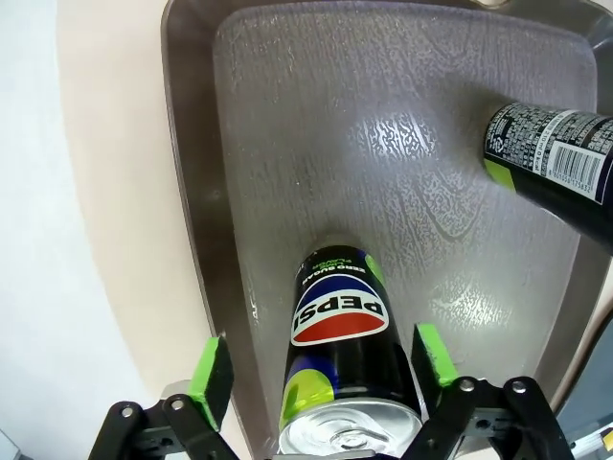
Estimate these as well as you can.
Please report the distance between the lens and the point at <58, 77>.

It's 16.3 cm away.

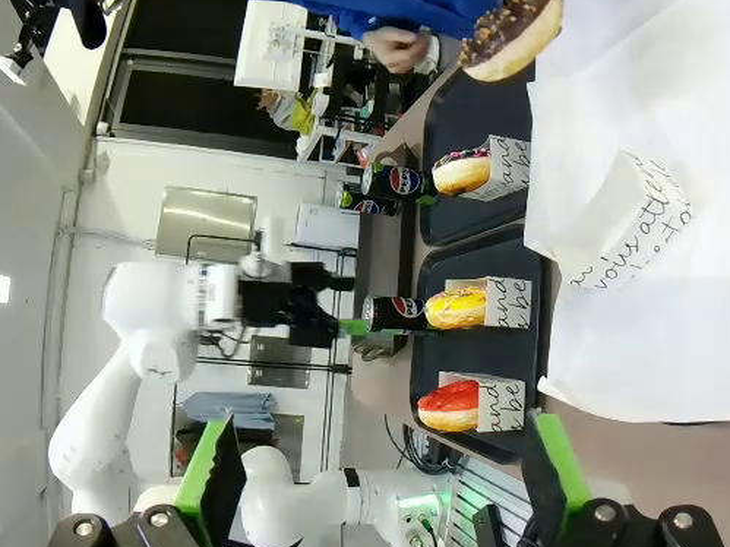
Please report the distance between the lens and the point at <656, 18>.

It's 36.3 cm away.

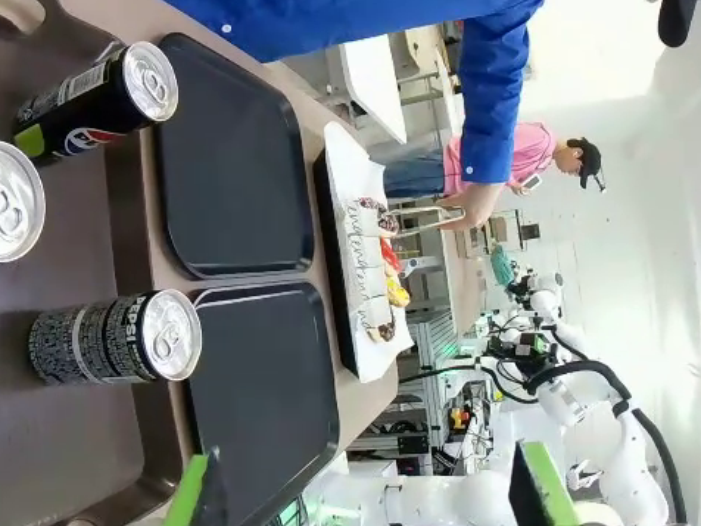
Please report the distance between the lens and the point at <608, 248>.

It's 420.9 cm away.

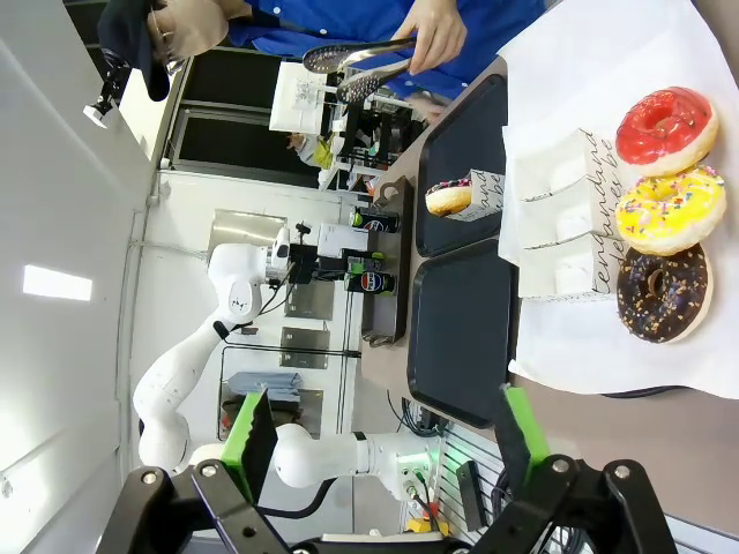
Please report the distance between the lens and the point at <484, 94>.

It's 61.9 cm away.

